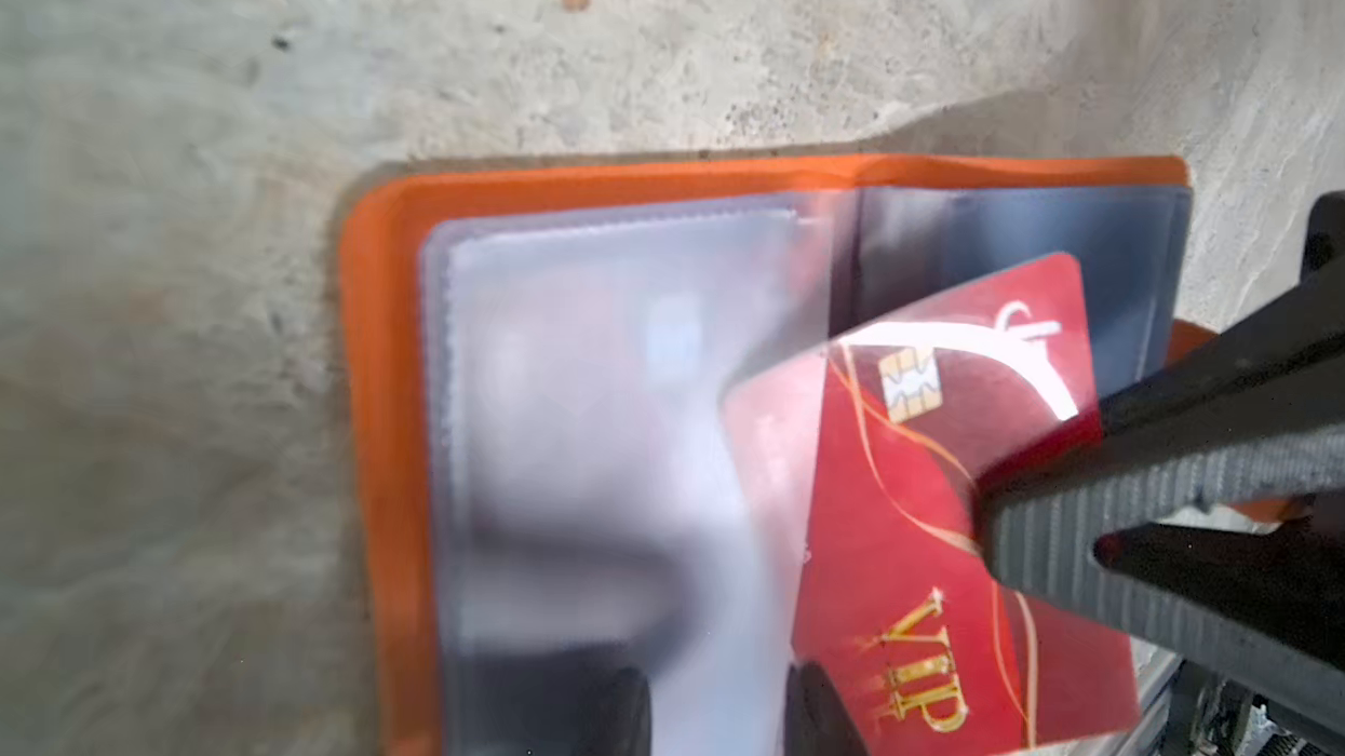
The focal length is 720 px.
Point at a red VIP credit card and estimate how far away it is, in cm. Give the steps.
Pixel: (970, 671)
Endpoints: (894, 313), (993, 754)
Size in pixels = √((993 − 894)² + (754 − 313)²) = 452 px
Real size ≈ 7.6 cm
Distance = focal length × real size ÷ size in pixels = 720 × 7.6 ÷ 452 = 12.1 cm
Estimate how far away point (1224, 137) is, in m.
0.217
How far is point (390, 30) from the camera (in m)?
0.067
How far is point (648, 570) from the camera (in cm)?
9.7
